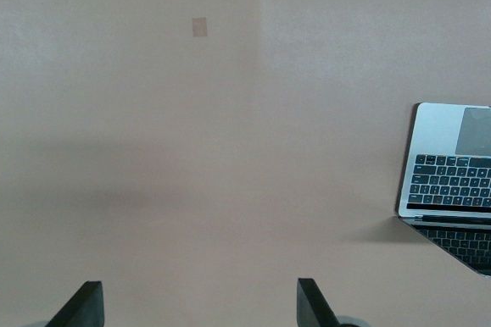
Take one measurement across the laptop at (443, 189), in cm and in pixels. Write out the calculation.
Real size: about 24.7 cm
Edge pixels: (443, 103), (443, 249)
Apparent size = 249 - 103 = 146 px
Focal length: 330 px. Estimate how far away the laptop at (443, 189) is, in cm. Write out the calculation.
Distance = focal length * real size / apparent size = 330 * 24.7 / 146 = 55.8 cm
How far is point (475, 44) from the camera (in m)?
0.543
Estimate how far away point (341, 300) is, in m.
0.650
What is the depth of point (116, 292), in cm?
64.0
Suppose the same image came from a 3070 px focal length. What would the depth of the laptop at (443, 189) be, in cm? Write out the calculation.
Distance = focal length * real size / apparent size = 3070 * 24.7 / 146 = 519.4 cm
